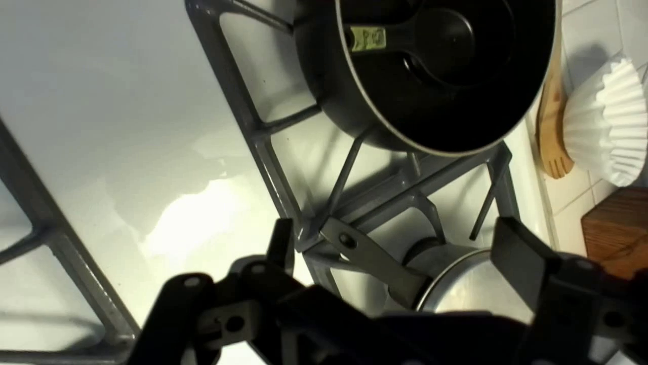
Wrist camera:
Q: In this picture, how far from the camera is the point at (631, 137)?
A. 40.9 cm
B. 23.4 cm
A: A.
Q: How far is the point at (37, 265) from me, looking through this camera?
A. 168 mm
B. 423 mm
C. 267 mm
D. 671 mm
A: C.
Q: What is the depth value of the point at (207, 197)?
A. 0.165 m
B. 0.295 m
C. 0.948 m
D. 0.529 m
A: B.
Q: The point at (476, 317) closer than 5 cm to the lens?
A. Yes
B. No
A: B.
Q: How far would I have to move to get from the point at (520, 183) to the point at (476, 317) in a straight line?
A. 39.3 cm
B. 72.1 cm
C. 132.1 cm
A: A.
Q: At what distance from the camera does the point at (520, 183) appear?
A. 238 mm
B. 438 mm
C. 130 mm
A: B.
